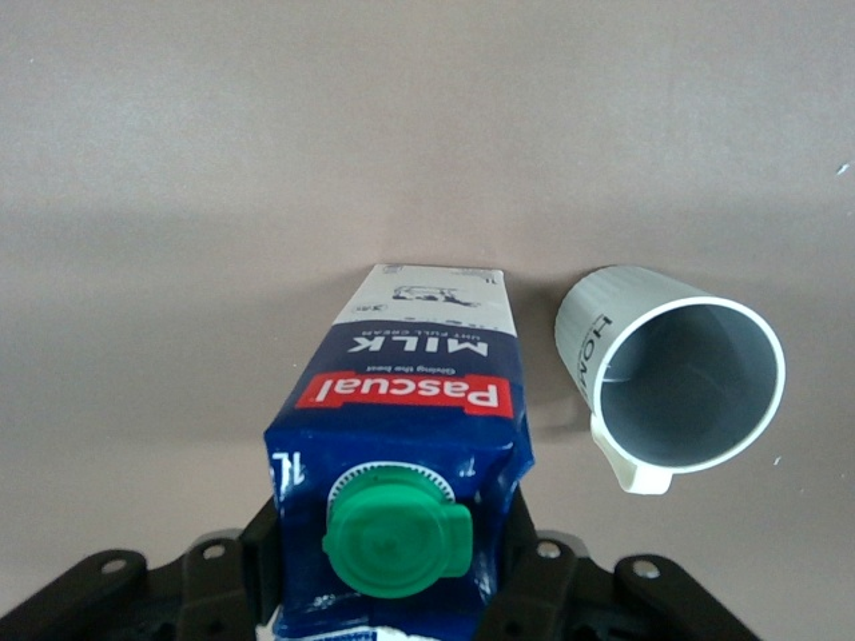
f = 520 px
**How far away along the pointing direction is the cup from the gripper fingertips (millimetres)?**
131 mm

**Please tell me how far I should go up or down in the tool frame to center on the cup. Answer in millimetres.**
28 mm up

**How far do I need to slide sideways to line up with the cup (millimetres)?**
148 mm to the right

